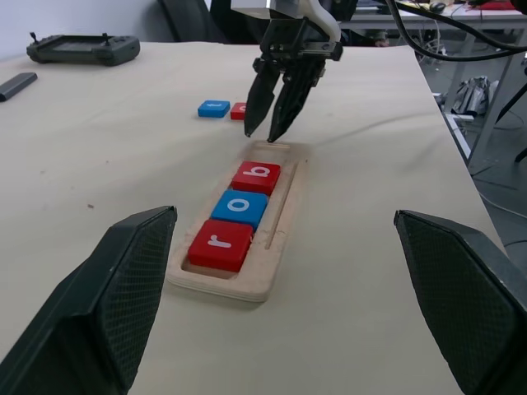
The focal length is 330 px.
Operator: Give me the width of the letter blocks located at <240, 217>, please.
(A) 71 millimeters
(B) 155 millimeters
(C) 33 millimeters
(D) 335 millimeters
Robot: C
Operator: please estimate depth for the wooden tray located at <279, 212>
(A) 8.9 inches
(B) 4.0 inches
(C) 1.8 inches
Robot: A
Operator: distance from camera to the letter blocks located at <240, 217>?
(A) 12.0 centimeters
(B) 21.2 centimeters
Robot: B
